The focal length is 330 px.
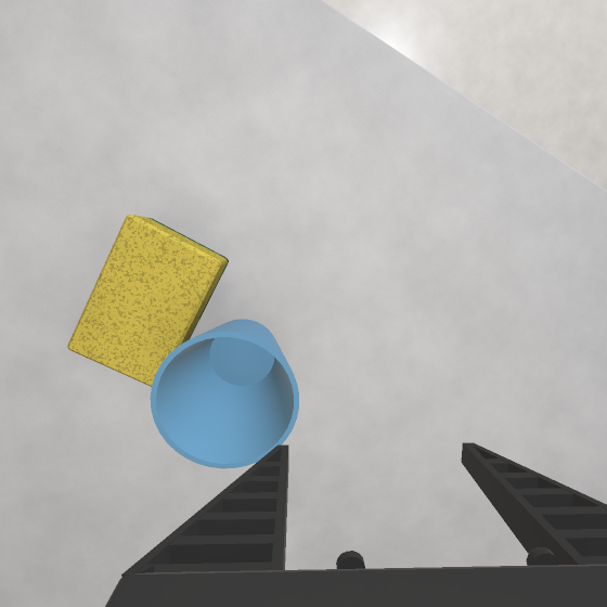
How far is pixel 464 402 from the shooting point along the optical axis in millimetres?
277

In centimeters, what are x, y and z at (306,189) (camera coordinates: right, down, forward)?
(0.2, -8.2, 23.8)

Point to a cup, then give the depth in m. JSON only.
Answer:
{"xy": [225, 396], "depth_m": 0.240}

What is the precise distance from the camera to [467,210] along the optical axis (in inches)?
9.79

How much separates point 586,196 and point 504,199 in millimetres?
65

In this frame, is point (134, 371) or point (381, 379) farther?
point (381, 379)

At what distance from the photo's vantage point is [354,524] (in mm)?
291

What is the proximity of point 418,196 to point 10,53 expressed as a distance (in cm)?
28.5

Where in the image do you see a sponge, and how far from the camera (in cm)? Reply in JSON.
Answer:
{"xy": [146, 298], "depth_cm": 21.0}

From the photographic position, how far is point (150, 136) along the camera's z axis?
0.739 ft

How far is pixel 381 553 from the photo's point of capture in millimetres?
298

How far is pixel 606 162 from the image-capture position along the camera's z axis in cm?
114.9

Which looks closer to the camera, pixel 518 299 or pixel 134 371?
pixel 134 371

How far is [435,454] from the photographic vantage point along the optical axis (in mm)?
284

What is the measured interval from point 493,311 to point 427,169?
0.402 feet

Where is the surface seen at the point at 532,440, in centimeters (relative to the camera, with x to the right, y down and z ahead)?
(19.9, 11.9, 28.8)

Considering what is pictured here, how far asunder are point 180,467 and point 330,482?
125 millimetres

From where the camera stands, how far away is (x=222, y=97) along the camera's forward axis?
0.22 metres

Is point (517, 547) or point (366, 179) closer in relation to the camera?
point (366, 179)
